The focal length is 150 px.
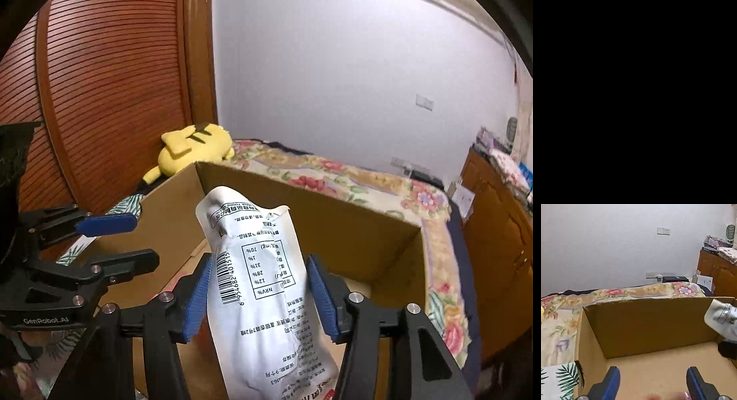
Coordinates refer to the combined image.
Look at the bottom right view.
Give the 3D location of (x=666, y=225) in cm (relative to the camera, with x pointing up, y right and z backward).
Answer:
(97.2, 31.7, -172.0)

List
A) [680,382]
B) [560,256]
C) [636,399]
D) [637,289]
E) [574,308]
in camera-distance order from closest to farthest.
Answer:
[636,399] → [680,382] → [574,308] → [637,289] → [560,256]

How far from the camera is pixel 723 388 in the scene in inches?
8.76

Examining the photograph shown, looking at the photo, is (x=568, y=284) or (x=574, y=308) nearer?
(x=574, y=308)

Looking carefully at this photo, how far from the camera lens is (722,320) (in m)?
0.126

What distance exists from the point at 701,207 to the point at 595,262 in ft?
5.139

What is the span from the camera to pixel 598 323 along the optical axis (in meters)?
0.243

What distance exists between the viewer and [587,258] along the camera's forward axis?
5.539 ft

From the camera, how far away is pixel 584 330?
0.193 meters

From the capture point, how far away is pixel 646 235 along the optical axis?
1736mm

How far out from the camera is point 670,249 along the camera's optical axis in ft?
6.238

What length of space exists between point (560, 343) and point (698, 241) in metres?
2.026

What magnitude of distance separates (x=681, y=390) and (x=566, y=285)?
187.5 centimetres

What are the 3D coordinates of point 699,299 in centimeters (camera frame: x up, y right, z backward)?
(0.7, 11.1, -26.8)

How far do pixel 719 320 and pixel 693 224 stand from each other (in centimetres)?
206.2

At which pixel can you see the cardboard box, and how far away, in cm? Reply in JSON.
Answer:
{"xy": [655, 324], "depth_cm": 27.2}

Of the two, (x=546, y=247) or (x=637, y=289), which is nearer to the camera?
(x=637, y=289)

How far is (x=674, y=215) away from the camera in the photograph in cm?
166.5
